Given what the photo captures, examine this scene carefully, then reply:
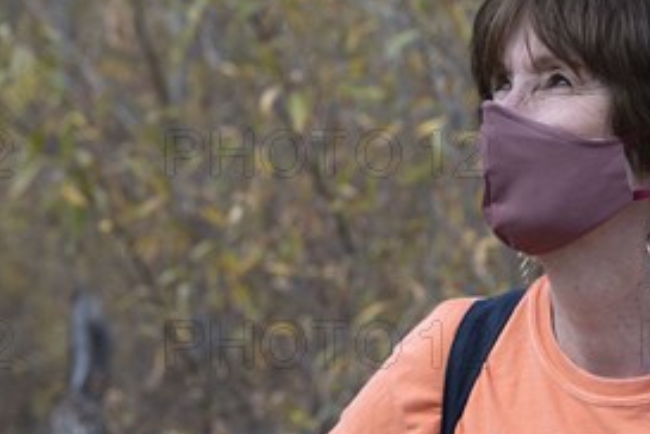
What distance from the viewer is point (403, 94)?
15.9ft

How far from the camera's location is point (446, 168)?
4523 mm

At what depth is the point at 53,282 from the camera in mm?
7472

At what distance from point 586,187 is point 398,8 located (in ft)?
8.60

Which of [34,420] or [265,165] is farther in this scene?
[34,420]

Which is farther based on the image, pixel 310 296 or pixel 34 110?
pixel 34 110

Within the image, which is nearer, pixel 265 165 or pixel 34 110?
pixel 265 165

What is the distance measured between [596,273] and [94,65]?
422 cm

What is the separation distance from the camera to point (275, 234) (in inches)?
196

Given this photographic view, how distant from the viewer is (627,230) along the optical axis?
2200mm

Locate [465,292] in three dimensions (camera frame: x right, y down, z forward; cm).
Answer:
(35, 19, 455)

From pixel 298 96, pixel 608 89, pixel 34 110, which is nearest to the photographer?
pixel 608 89

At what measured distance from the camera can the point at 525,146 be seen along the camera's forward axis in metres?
2.15

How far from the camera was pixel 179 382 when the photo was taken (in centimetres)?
551

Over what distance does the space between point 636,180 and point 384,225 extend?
9.29 feet

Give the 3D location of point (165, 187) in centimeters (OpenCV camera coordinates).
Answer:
(-42, -8, 481)

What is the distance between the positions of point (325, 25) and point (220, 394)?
111cm

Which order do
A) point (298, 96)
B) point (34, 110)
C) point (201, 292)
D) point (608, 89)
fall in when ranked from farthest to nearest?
1. point (34, 110)
2. point (201, 292)
3. point (298, 96)
4. point (608, 89)

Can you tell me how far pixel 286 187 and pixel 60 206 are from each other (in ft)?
2.05

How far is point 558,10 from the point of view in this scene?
2.16 meters

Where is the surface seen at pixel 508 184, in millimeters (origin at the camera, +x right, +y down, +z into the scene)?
(218, -38, 2157)

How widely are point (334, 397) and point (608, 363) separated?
2634 millimetres

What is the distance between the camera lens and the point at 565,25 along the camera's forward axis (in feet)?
7.03
